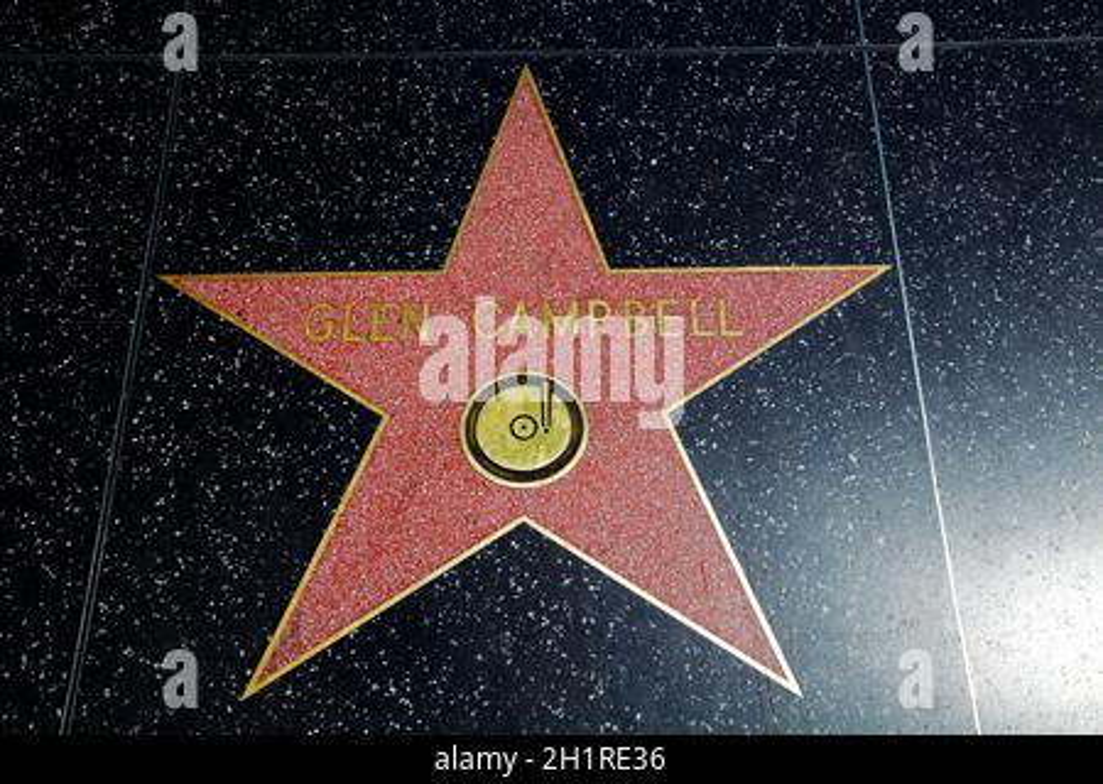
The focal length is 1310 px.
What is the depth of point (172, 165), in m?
1.710
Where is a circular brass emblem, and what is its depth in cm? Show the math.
Pixel: (523, 429)
Edge pixels: (462, 434), (584, 427)
Apparent size = √((584 − 462)² + (434 − 427)²) = 122 px
Actual size ≈ 14.6 cm
Depth = focal length × actual size / apparent size = 1310 × 14.6 / 122 = 156.8 cm
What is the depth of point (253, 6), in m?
1.796
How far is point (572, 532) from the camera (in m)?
1.518
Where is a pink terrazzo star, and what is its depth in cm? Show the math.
Pixel: (425, 442)
Edge pixels: (170, 280), (876, 275)
Apparent size = √((876 − 170)² + (280 − 275)²) = 706 px
Actual size ≈ 83.3 cm
Depth = focal length × actual size / apparent size = 1310 × 83.3 / 706 = 154.6 cm
